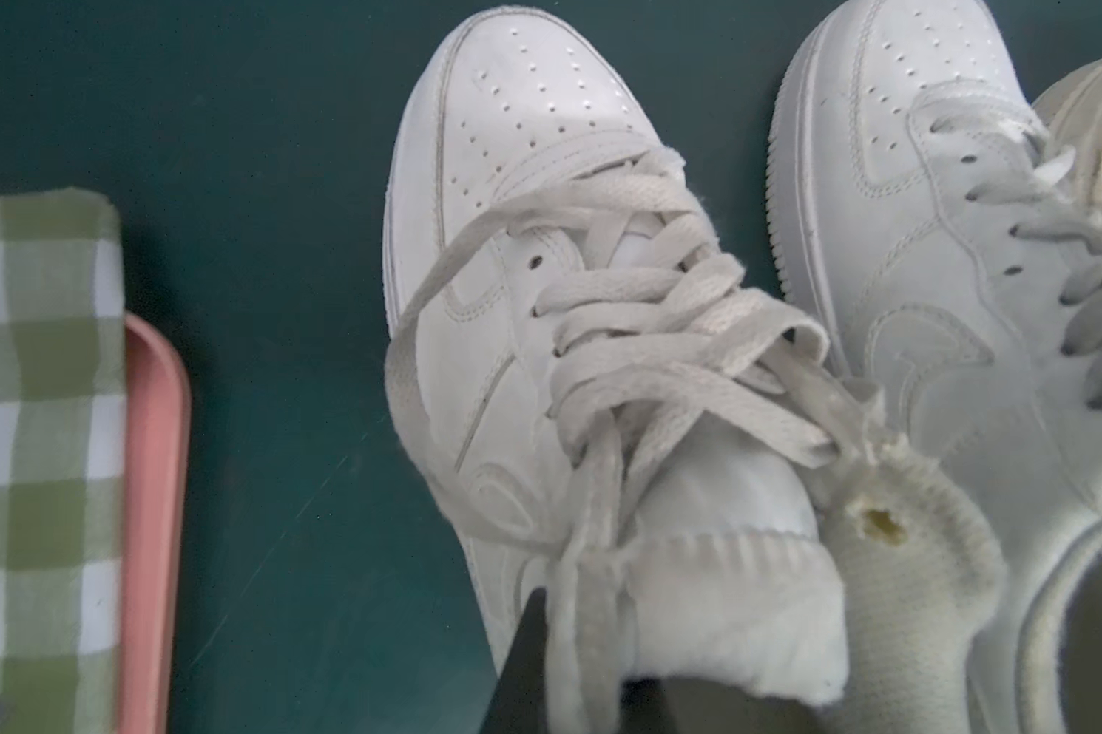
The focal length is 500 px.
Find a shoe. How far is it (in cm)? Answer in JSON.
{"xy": [1060, 368], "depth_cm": 10.8}
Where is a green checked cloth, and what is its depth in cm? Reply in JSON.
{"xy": [0, 307], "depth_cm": 15.1}
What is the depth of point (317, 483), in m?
0.17
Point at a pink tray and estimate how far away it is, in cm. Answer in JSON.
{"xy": [157, 384], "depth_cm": 16.3}
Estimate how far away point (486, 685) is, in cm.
17.4
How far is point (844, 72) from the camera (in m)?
0.17
